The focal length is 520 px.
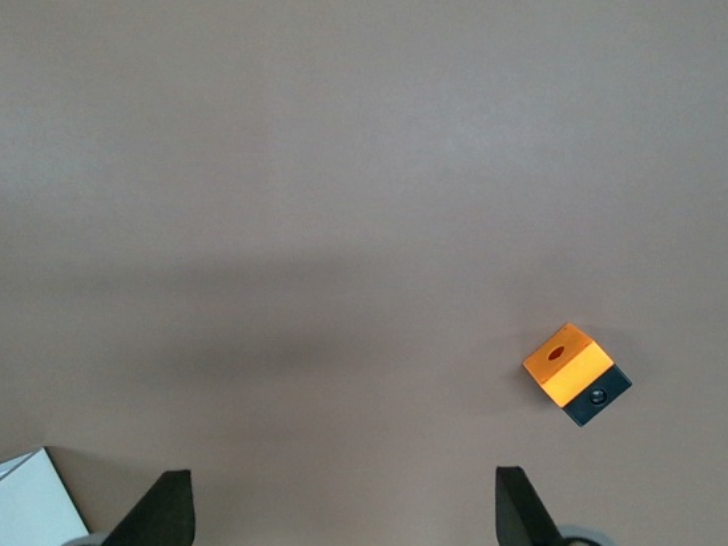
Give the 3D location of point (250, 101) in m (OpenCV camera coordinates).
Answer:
(-0.120, -0.182, 0.557)

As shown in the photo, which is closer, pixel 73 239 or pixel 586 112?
pixel 586 112

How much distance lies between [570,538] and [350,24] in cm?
53.6

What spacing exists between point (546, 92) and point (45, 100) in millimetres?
535

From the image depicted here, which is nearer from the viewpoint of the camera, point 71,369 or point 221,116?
point 221,116

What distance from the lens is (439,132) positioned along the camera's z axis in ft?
1.819

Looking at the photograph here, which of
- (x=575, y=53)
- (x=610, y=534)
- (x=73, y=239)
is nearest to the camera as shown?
(x=575, y=53)

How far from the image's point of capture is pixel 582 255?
57.1 cm

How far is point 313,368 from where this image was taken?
60.6 centimetres

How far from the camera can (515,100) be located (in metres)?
0.545

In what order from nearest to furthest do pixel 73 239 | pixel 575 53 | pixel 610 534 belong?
pixel 575 53, pixel 73 239, pixel 610 534

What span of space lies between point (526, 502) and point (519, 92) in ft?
1.652

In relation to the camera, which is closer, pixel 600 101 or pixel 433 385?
pixel 600 101

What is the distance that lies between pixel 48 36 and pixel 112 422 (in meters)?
0.438

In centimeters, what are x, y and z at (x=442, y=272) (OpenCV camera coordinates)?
(8.9, 0.0, 58.1)

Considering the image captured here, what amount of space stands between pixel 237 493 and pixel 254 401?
12.7 centimetres

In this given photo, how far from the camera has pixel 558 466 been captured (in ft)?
2.027

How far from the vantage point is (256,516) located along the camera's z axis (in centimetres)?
64.4

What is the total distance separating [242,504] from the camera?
2.105 feet

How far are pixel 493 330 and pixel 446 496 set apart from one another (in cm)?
22.0

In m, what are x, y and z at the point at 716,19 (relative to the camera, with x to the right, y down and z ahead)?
(0.362, -0.260, 0.523)

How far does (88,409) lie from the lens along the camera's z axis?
2.054 feet

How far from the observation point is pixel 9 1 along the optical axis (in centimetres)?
54.9
